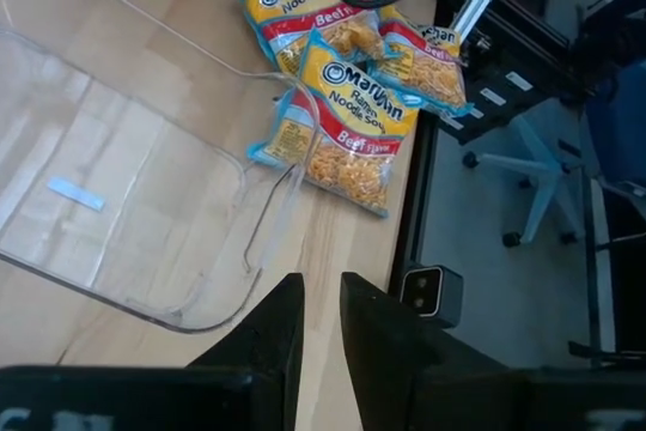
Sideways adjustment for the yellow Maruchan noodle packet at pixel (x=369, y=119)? 64 millimeters right.
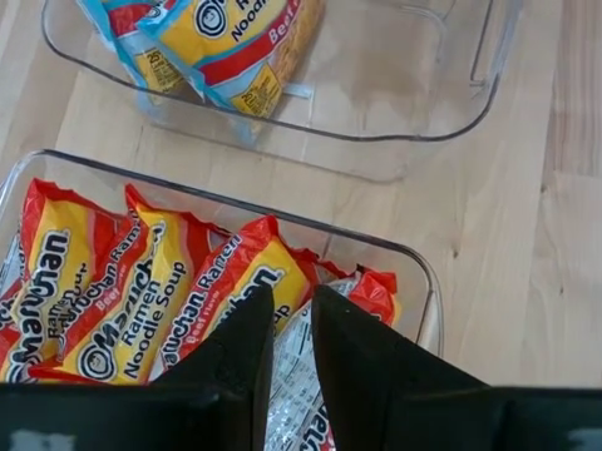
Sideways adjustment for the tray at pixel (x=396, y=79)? 101 millimeters right.
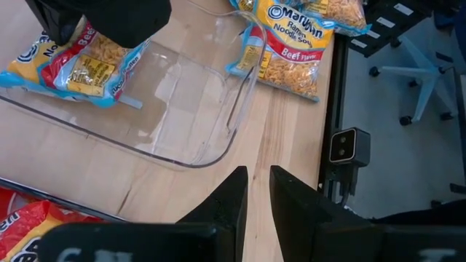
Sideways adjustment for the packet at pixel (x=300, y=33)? 78 millimeters right.
